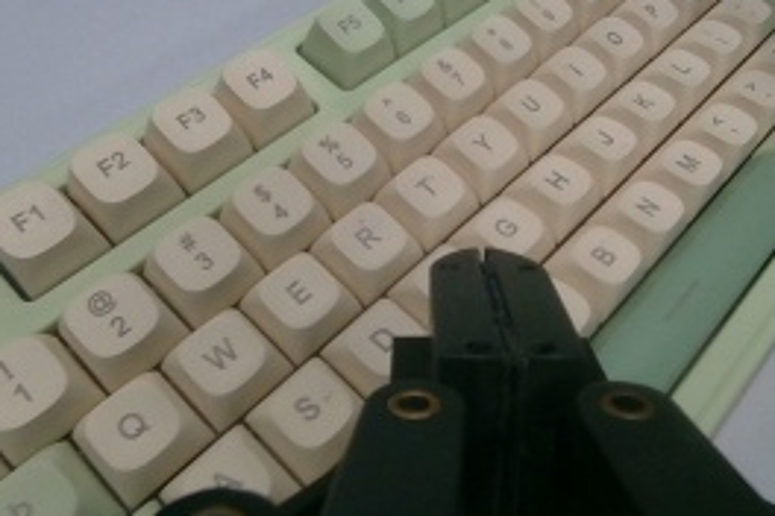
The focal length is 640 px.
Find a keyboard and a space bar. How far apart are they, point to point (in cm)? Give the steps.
Keyboard: at (603, 98), depth ≈ 16.8 cm
Space bar: at (659, 332), depth ≈ 13.0 cm
Gap in the image plane ≈ 5.8 cm
Depth gap = 16.8 − 13.0 = 3.8 cm
Total distance = √(gap in the image plane² + depth gap²) = √(5.8² + 3.8²) = 6.9 cm
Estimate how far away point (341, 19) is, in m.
0.16
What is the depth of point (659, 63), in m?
0.17
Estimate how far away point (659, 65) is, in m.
0.17
